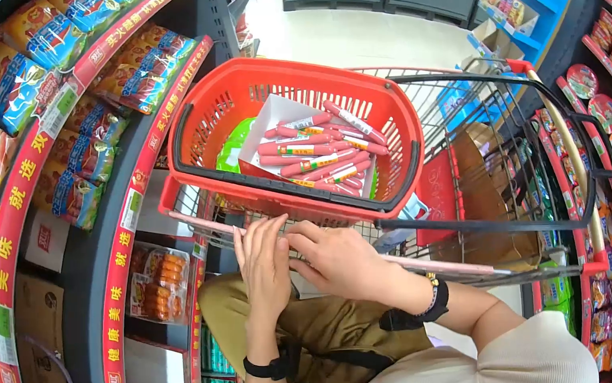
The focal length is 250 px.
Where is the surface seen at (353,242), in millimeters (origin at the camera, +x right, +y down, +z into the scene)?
(57, 62, 293)

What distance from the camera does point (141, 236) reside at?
830 millimetres

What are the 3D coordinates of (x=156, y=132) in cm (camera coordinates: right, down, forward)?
(-33.1, -13.1, 46.4)

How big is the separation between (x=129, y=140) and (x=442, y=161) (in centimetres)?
74.7

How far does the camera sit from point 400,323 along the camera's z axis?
0.293 meters

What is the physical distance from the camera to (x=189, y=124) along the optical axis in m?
0.446

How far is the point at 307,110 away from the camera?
575 mm

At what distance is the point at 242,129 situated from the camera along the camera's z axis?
2.036 ft

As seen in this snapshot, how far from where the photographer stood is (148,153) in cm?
43.7

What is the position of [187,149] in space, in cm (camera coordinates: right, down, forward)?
(-23.6, -8.5, 44.7)

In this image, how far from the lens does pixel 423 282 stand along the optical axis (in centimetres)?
27.2

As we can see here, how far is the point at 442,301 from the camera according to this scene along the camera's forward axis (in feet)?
0.864

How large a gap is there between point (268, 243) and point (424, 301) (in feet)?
0.726

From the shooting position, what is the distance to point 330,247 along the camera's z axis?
0.279 metres

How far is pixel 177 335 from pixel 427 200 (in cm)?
76.1
